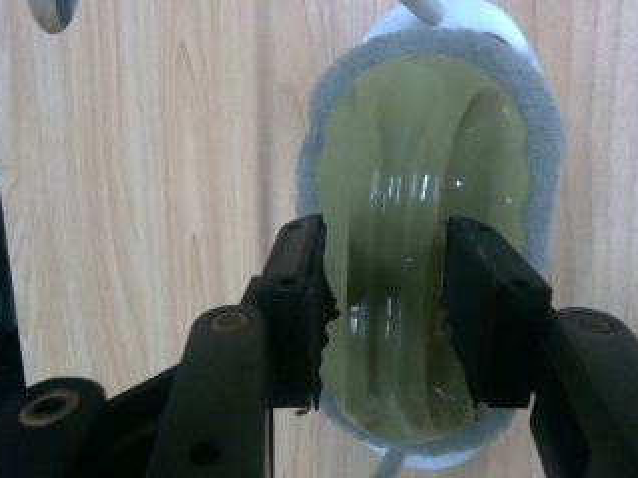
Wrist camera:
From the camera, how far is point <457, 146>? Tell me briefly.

Seen from the camera, point <457, 146> lies at a depth of 105 mm.

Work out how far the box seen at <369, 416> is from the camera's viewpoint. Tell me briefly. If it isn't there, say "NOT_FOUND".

NOT_FOUND

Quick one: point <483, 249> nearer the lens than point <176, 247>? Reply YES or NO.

YES.

